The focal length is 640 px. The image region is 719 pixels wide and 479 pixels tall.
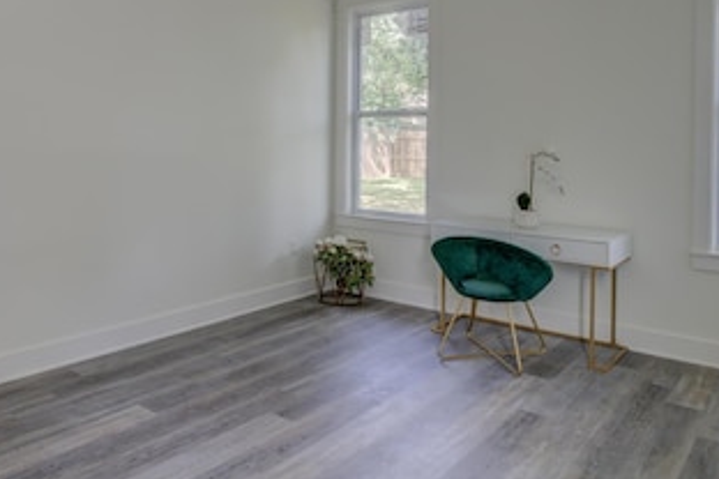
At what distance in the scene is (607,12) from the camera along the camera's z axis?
403cm

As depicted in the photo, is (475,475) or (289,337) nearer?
(475,475)

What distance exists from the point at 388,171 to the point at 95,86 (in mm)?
2505

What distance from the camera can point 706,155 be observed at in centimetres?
384

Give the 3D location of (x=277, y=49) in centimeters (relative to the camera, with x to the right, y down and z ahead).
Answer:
(-64, -148, 475)

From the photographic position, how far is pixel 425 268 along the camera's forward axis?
5.07m

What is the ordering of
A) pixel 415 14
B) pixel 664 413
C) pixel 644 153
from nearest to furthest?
pixel 664 413 → pixel 644 153 → pixel 415 14

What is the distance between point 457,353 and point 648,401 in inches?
41.2

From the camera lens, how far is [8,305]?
331 centimetres

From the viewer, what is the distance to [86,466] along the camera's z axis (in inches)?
102

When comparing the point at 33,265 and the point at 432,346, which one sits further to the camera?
the point at 432,346

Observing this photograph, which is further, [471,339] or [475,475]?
[471,339]

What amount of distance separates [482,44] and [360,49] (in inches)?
45.8

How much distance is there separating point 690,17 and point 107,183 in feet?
11.8

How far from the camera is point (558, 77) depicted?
428 centimetres

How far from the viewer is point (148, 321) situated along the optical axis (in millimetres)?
4075

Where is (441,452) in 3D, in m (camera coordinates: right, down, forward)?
(0.32, 0.86, 2.85)

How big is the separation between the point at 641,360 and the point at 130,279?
10.2 feet

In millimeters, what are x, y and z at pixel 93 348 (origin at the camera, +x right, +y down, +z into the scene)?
(-1581, 629, 3755)

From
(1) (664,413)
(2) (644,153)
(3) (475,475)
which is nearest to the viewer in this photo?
(3) (475,475)

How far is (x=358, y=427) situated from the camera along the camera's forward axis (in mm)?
3048

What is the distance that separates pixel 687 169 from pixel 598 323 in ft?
3.66

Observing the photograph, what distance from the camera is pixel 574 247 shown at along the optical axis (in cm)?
397
